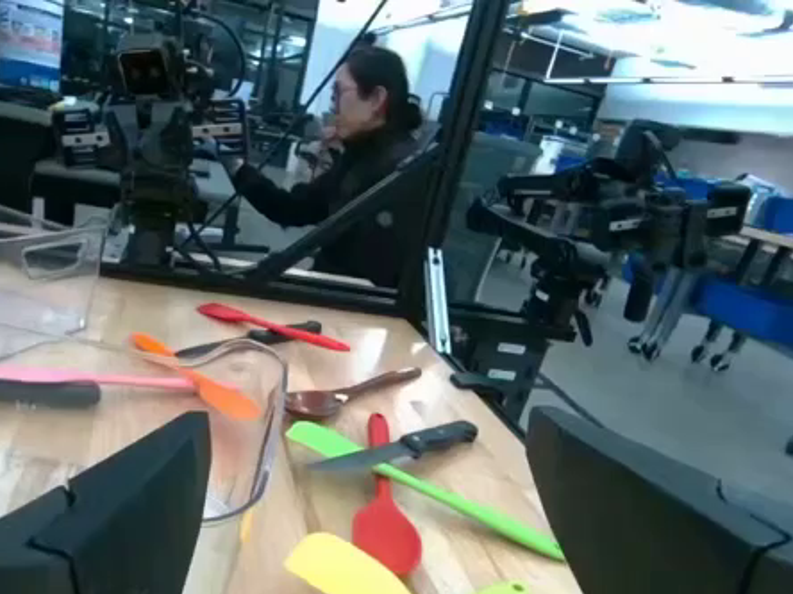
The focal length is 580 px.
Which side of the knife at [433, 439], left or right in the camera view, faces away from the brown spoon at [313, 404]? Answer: right
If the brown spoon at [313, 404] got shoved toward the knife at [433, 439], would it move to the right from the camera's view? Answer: yes
